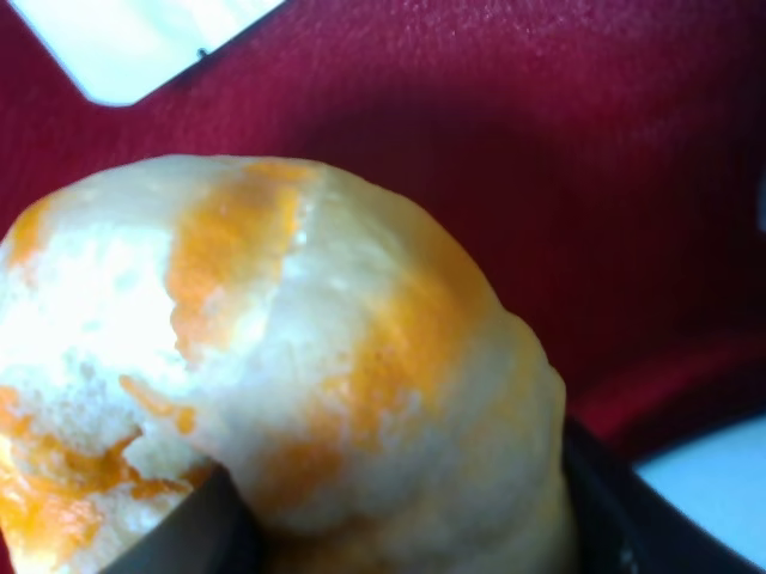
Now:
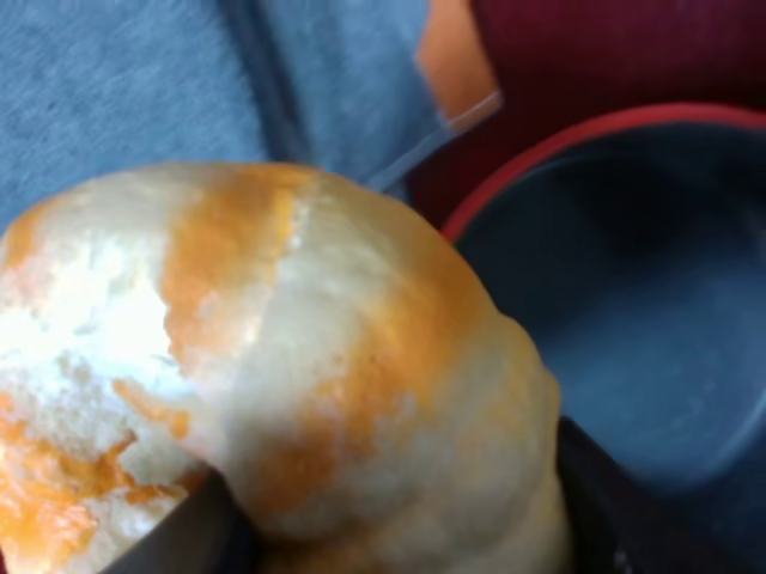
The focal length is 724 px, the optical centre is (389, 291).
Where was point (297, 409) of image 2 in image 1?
moved
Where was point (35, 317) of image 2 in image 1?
moved
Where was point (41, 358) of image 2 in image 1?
moved
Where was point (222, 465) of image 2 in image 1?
moved
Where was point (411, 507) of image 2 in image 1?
moved
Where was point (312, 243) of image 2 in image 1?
moved
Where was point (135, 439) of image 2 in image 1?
moved
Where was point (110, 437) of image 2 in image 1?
moved
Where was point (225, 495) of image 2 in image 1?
on the gripper
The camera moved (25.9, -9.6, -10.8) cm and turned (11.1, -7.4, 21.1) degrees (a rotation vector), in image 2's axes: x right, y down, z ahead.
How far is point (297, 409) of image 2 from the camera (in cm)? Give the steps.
In image 1: it moved, so can't triangulate
Estimated depth ≈ 8.1 cm
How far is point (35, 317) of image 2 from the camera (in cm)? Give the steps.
In image 1: it moved, so can't triangulate
Estimated depth ≈ 9.3 cm
